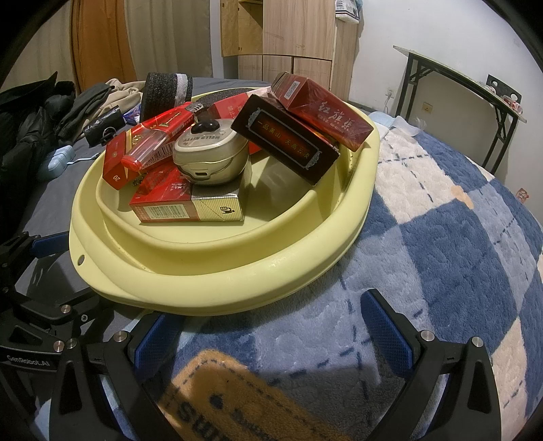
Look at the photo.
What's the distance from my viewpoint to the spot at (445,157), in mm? 192 mm
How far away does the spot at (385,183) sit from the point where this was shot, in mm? 166 mm
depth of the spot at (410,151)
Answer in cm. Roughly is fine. 19 cm
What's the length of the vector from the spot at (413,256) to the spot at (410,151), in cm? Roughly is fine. 14 cm
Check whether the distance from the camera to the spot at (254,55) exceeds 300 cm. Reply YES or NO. NO
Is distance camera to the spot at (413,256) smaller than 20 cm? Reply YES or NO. YES
